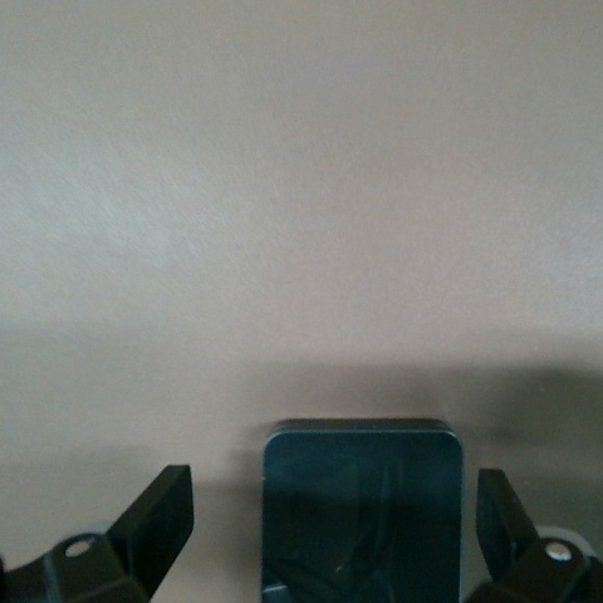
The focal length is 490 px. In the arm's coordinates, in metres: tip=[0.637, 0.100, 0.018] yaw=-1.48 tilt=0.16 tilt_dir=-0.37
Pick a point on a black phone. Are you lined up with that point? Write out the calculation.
Black phone: at (361, 515)
Spot straight below the gripper: (338, 470)
Gap right in the image ≈ 0.008 m
Gap up in the image ≈ -0.017 m
Image right, in the arm's axes = (cos(yaw), sin(yaw)) = (cos(-1.48), sin(-1.48)) = (0.091, -0.996)
Image up, in the arm's axes = (-sin(yaw), cos(yaw)) = (0.996, 0.091)
Move = gap right × image right + gap up × image up = 0.008 × (0.091, -0.996) + (-0.017) × (0.996, 0.091) = (-0.016, -0.010) m
Goal = tip + move = (0.637, 0.100) + (-0.016, -0.010) = (0.621, 0.090) m
Distance to move = √((-0.016)² + (-0.010)²) = 0.019 m
Lined up (within 0.02 m)? 0.019 < 0.02, so yes
